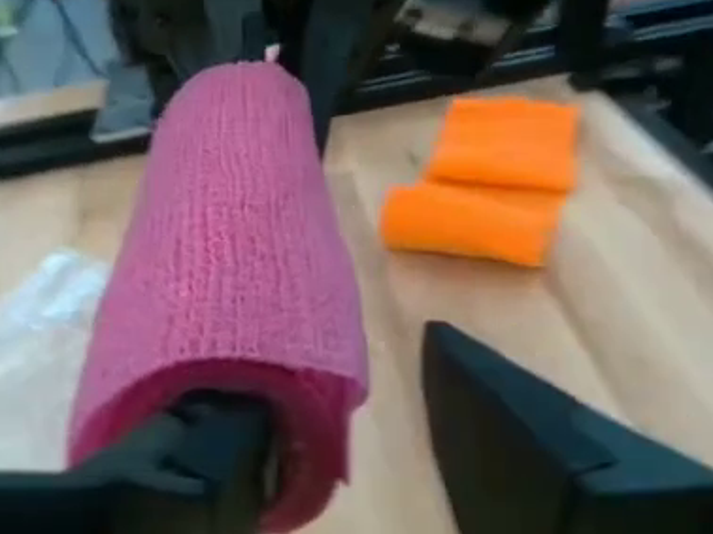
whats the distance to the pink roll from the gripper fingers
Answer in cm. Return JSON. Answer: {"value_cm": 3.0}
